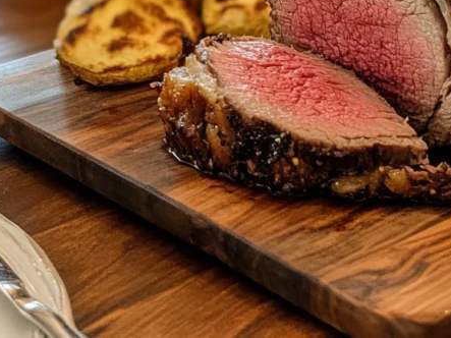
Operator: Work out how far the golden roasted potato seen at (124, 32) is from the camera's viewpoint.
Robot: About 76.5 cm.
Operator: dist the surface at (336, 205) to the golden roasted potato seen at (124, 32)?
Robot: Estimated: 15.0 cm.
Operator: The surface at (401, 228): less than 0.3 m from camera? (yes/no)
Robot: no
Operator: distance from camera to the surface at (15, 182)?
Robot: Depth: 70.7 cm.
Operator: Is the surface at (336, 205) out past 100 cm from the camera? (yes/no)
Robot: no
